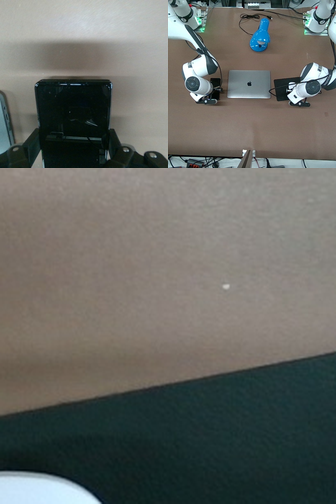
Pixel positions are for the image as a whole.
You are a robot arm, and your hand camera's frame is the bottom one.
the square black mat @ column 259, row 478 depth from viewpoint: 0.19 m
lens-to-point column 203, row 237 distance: 0.17 m
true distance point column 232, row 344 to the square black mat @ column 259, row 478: 0.04 m
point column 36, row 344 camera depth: 0.17 m
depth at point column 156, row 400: 0.18 m
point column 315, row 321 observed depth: 0.18 m
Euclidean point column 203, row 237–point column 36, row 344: 0.05 m
